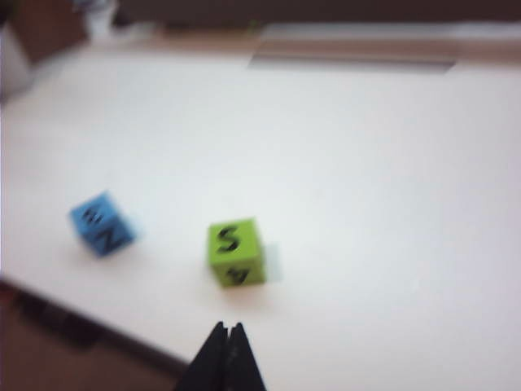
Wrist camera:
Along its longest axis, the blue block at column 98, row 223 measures 68 millimeters.
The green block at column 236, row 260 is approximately 53 millimeters in width.
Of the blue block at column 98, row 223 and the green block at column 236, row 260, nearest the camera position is the green block.
